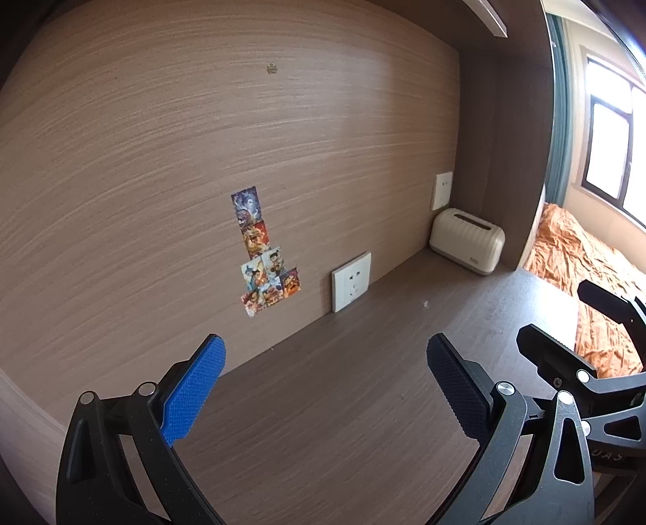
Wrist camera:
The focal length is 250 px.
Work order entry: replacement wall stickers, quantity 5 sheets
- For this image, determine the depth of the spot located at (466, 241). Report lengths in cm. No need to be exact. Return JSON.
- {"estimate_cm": 48}
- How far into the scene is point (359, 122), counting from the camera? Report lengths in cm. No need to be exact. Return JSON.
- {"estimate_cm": 28}
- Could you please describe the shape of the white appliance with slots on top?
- It is a box shape with rounded corners.
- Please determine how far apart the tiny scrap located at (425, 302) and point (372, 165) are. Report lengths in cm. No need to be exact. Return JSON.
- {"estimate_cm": 26}
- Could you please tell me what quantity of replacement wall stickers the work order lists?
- The work order lists 5 sheets.
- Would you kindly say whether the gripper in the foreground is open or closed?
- It is open
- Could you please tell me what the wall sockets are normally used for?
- Plugging in electrical devices
